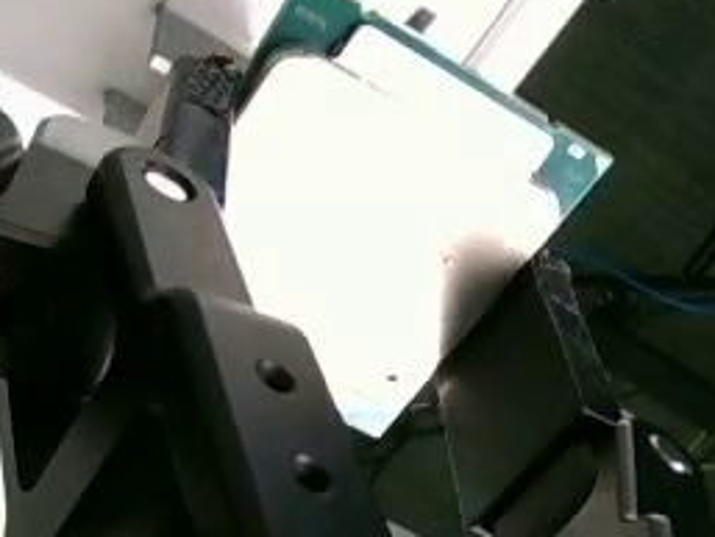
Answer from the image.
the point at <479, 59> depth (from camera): 15 in
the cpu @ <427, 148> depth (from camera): 6 in
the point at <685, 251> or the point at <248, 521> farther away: the point at <685, 251>
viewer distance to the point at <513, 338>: 6 in
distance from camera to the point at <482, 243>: 6 in
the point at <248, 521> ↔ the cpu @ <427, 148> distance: 3 in
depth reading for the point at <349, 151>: 6 in
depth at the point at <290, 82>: 5 in
